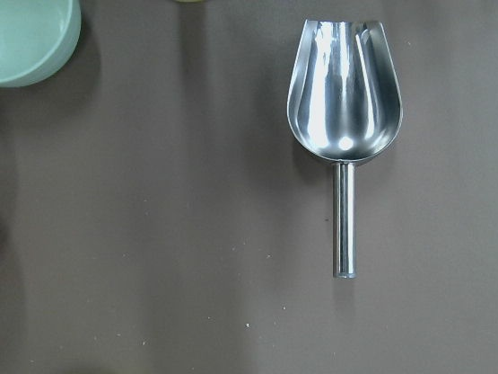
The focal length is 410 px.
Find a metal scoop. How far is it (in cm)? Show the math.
Position in the image: (344, 101)
Endpoints: (340, 277), (346, 23)
Size in pixels = sqrt((346 - 340)**2 + (277 - 23)**2) = 254 px
Real size ~ 22.9 cm
Distance from the camera = focal length * real size / size in pixels = 410 * 22.9 / 254 = 37.0 cm
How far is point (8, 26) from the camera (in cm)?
39.1
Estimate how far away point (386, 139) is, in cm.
34.7
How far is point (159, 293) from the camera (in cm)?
38.3
